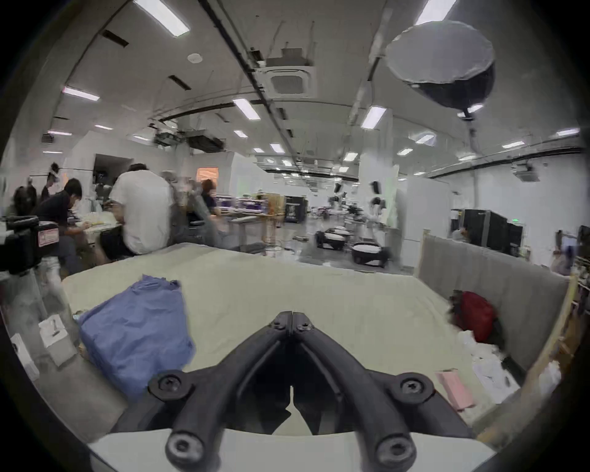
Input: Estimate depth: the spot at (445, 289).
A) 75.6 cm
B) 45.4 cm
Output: A
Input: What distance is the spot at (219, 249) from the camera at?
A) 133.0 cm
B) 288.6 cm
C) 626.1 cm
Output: A
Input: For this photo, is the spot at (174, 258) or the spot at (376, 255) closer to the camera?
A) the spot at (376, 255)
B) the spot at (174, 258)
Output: B
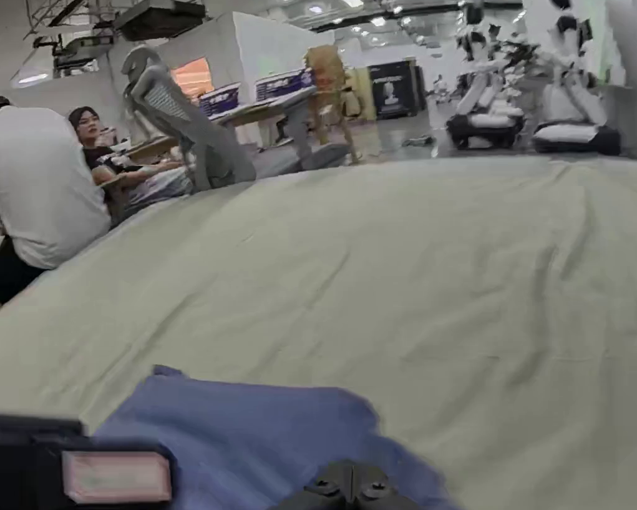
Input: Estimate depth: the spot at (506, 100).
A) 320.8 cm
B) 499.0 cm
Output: A
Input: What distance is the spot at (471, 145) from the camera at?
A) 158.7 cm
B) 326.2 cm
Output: B
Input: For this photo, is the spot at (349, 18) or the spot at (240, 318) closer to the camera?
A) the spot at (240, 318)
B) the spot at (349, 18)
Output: A
